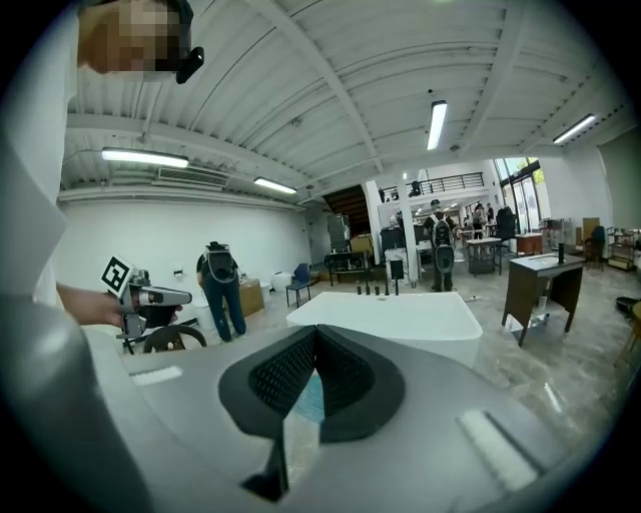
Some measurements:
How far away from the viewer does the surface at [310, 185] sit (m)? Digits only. 3.178
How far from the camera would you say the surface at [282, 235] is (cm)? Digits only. 390.7
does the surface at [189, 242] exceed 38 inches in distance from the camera Yes.
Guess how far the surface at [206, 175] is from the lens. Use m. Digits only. 1.958
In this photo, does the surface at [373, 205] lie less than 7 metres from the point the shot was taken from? Yes.
